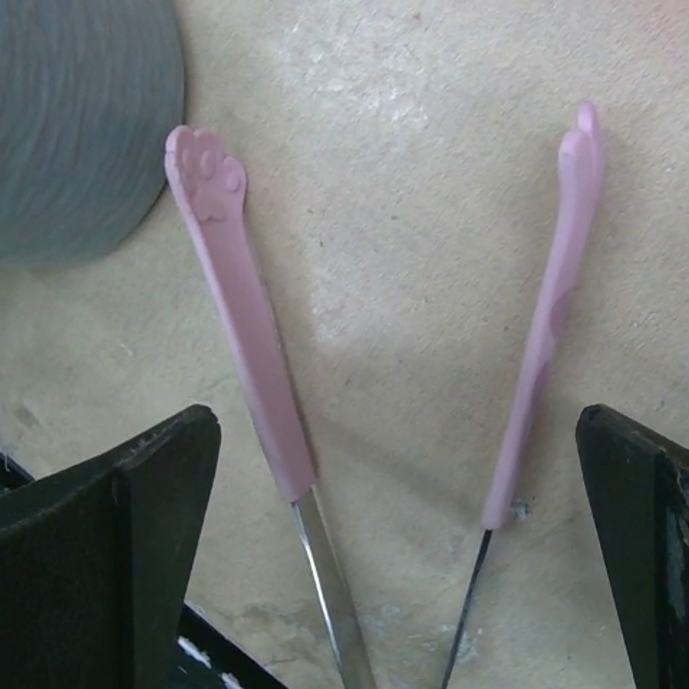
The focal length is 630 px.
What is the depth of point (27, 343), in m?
0.201
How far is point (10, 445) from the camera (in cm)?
21.1
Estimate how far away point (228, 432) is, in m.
0.185
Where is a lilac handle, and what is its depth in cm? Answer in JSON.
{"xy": [580, 157], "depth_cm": 13.4}
